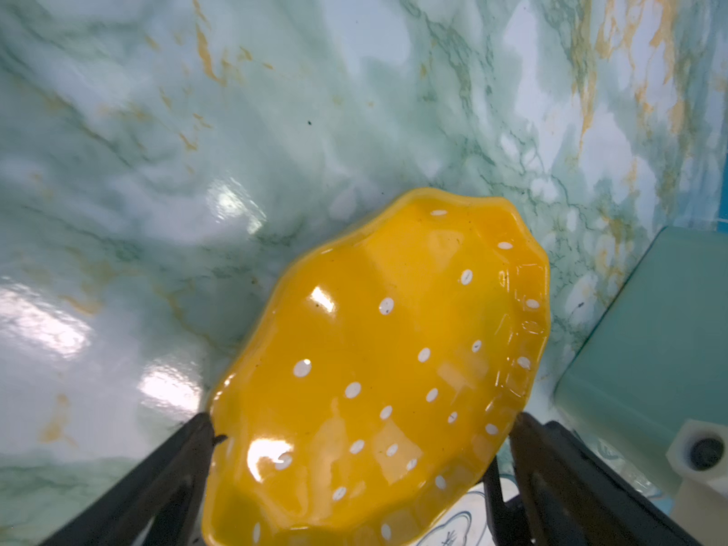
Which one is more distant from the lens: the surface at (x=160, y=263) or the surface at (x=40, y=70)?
The surface at (x=160, y=263).
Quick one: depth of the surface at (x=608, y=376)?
Approximately 0.267 m.
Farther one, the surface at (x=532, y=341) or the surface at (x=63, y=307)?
The surface at (x=532, y=341).
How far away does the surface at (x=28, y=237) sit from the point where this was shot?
Approximately 0.082 m.
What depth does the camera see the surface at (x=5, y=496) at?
Approximately 0.101 m.
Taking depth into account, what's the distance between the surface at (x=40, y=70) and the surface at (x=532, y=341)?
Approximately 0.242 m.
